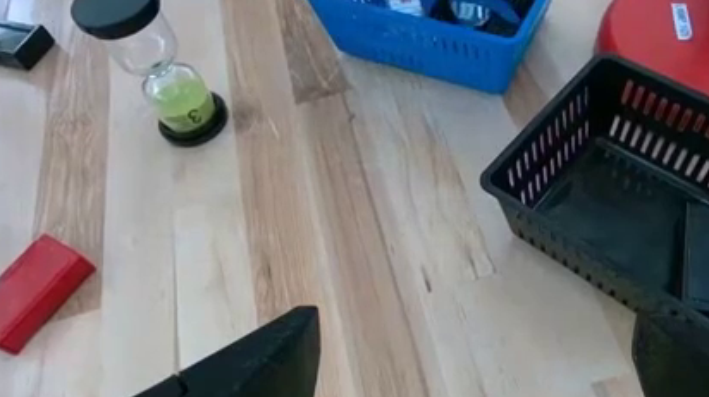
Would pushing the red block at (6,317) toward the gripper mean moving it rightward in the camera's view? yes
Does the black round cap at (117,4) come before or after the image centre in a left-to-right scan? before
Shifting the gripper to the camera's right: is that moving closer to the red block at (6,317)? no
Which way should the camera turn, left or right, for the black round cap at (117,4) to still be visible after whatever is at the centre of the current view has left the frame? left
